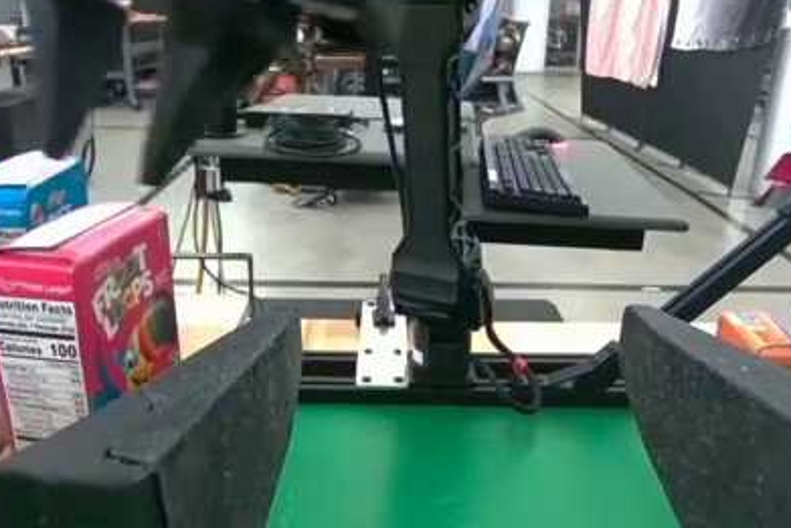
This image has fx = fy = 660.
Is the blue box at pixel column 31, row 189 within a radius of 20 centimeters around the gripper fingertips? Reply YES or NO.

NO.

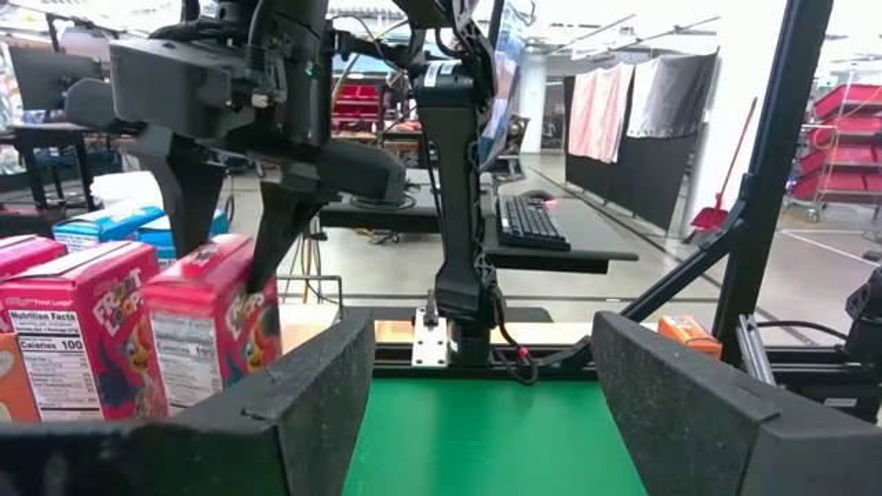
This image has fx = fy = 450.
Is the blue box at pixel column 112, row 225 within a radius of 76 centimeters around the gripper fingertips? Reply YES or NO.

YES.

